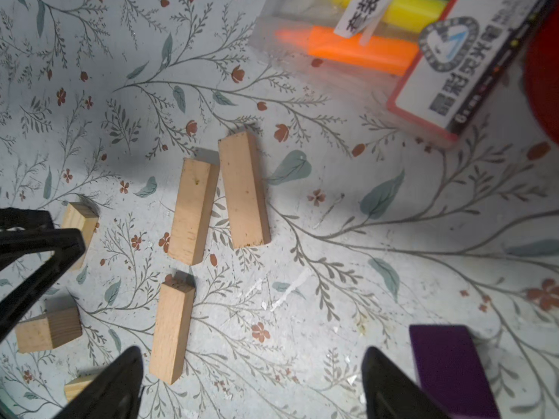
> To decrease the gap between the purple block at [449, 369] and the numbered tan block at [50, 330] by moving only the purple block at [449, 369], do I sweep it right or left in the image?
left
> If the numbered tan block at [50, 330] slides right in the image, does the sideways gap between it and the purple block at [449, 369] get smaller?
yes
